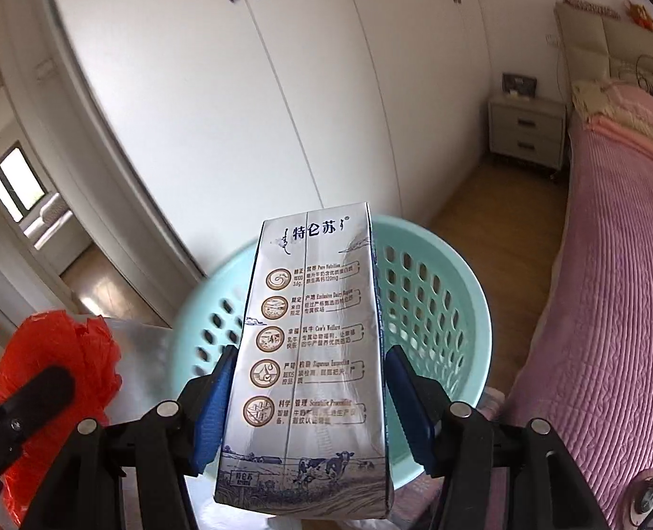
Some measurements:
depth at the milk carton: 3.9 inches
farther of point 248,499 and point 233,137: point 233,137
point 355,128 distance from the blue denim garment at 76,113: can't see any blue denim garment
